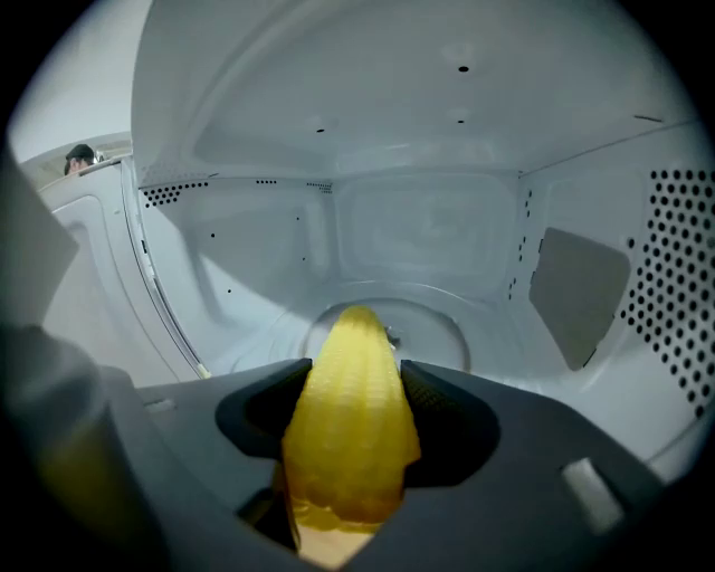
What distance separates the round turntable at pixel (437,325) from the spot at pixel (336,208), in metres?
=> 0.243 m
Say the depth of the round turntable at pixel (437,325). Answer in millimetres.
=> 179 mm
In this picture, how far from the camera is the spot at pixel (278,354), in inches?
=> 6.2 in
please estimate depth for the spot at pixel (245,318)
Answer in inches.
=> 7.1 in
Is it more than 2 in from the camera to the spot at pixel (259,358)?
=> yes
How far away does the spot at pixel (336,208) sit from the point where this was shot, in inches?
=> 11.1 in
